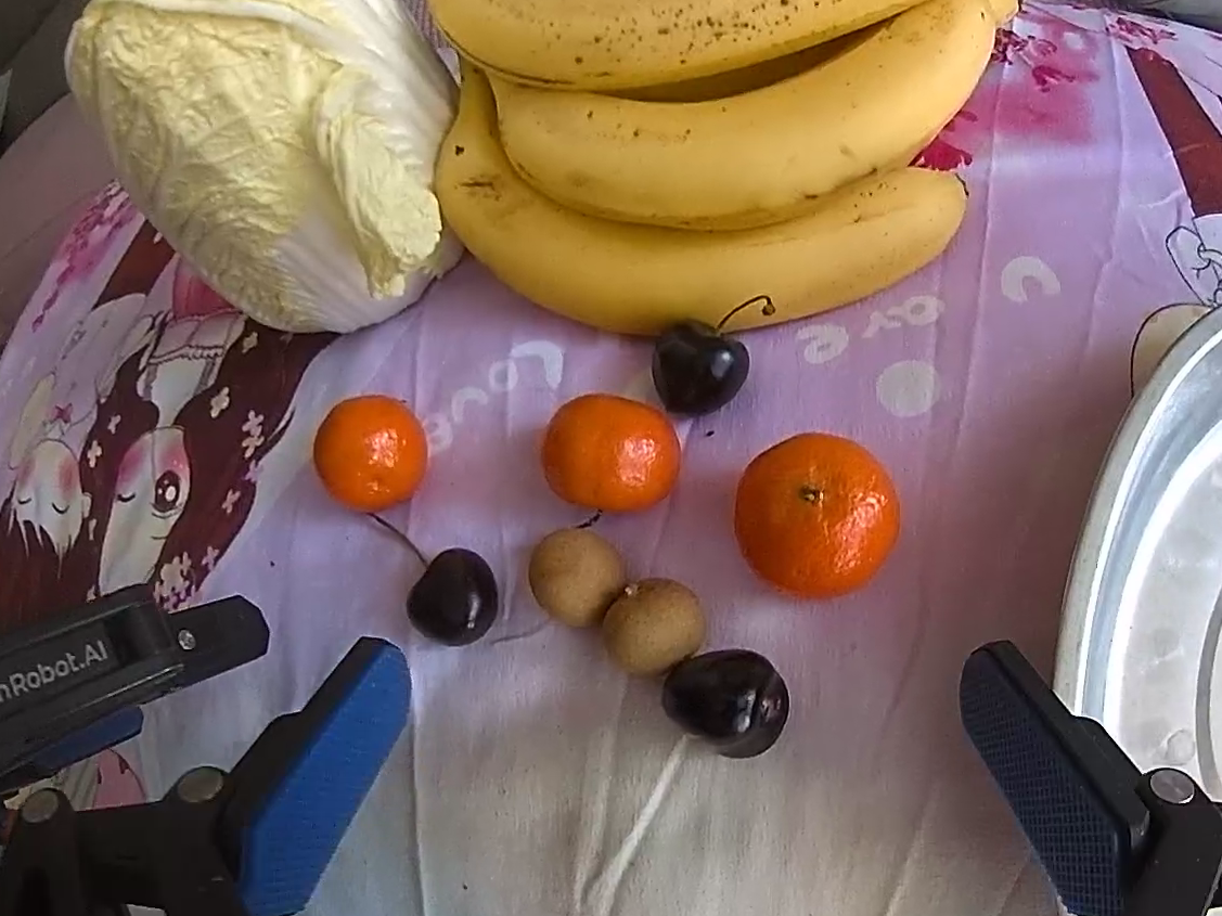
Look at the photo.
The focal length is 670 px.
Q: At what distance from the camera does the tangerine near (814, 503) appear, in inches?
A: 6.4 inches, roughly.
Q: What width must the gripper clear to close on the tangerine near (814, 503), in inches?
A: Close to 1.7 inches.
